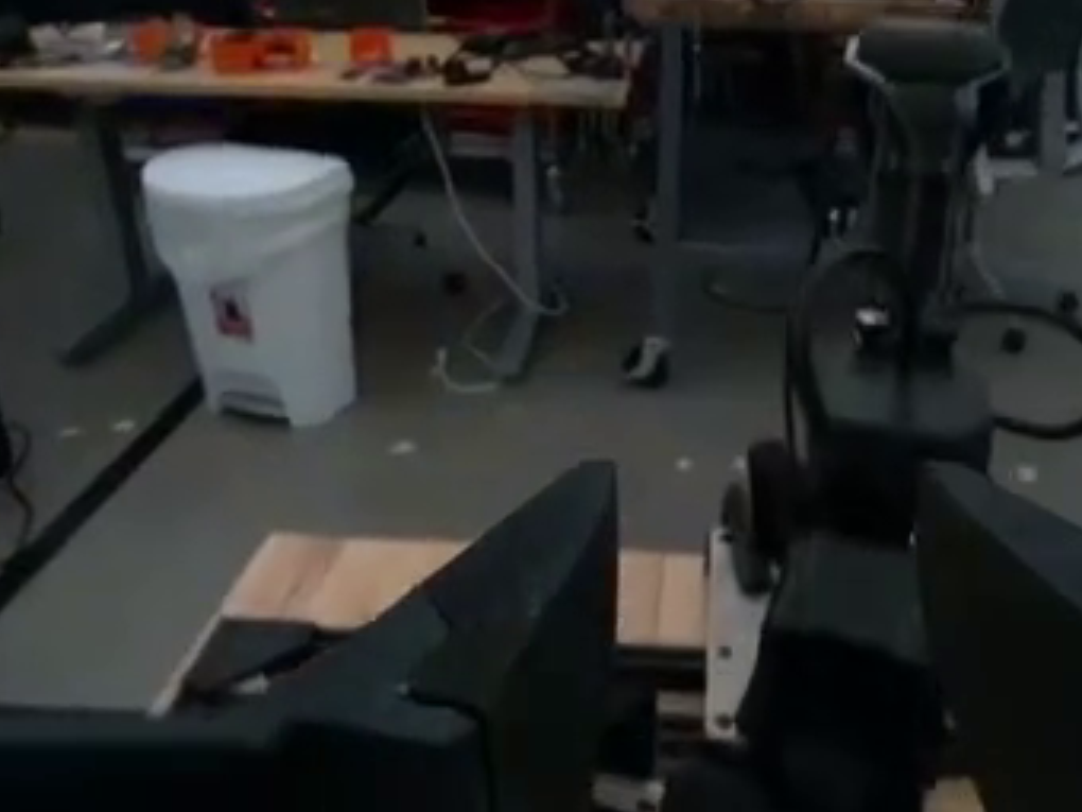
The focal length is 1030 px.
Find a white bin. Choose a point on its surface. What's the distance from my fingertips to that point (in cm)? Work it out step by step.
Where the fingertips would meet: at (783, 518), depth ≈ 11.0 cm
White bin: at (246, 202), depth ≈ 220.5 cm
Forward = object depth - fingertip depth = 220.5 - 11.0 = 209.5 cm
Right of the fingertips ≈ -95.7 cm
Down from the fingertips ≈ -31.0 cm
Distance = √(forward² + right² + down²) = √(209.5² + (-95.7)² + (-31.0)²) = 232.4 cm
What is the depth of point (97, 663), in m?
1.768
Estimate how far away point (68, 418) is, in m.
2.478
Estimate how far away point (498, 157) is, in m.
4.047
